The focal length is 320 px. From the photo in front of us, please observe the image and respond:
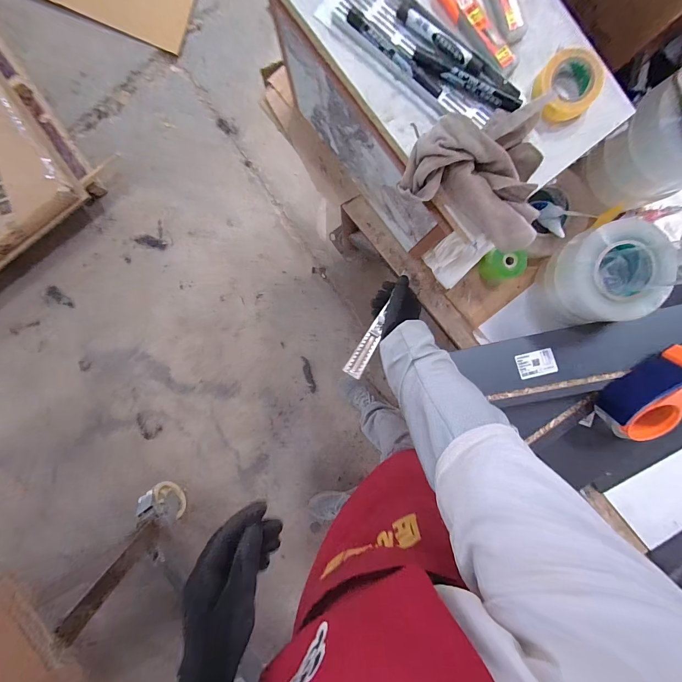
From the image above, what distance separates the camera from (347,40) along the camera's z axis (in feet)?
1.158

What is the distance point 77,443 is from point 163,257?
824 millimetres

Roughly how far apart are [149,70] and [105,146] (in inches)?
11.64

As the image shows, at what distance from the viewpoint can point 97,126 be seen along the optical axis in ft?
3.665

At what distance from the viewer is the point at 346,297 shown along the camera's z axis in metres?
1.156

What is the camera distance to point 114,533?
1.243m

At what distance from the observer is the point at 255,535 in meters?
0.313

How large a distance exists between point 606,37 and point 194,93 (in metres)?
1.177

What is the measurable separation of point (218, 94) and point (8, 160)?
678mm

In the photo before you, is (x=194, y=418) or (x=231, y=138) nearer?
(x=231, y=138)

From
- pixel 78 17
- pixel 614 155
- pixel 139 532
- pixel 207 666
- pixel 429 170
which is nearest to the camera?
pixel 207 666

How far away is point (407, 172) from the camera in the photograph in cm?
36.0

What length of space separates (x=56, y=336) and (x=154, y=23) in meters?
1.193

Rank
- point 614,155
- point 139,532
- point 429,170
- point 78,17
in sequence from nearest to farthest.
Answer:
point 429,170 < point 614,155 < point 139,532 < point 78,17

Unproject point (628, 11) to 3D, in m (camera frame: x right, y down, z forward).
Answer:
(0.351, -0.403, 0.396)

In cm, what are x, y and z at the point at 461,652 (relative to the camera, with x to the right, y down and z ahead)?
(6.2, 16.1, 16.7)

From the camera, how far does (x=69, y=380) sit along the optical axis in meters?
1.262

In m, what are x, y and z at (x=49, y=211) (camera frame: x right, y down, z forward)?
(-0.950, -0.422, 1.055)

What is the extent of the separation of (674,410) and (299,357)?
3.152 feet

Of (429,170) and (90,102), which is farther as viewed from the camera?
(90,102)

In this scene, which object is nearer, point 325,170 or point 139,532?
point 325,170

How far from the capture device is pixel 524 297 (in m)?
0.597

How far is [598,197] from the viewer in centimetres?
52.0
